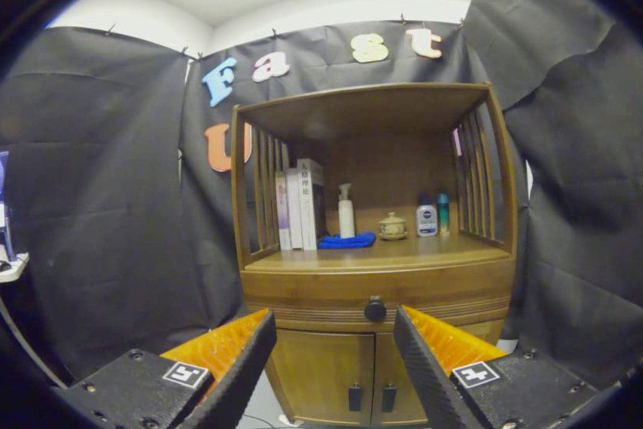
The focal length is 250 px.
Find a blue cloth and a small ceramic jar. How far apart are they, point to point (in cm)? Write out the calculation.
Blue cloth: at (333, 241), depth ≈ 80.3 cm
Small ceramic jar: at (395, 224), depth ≈ 86.1 cm
Offset across the image ≈ 22.4 cm
Depth offset = 86.1 - 80.3 = 5.8 cm
Distance = sqrt(offset across the image^2 + depth offset^2) = sqrt(22.4^2 + 5.8^2) = 23.1 cm
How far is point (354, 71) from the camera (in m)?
1.135
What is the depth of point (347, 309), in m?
0.455
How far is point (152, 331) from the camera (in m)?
0.910
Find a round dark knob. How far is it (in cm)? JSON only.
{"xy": [374, 307], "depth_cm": 42.0}
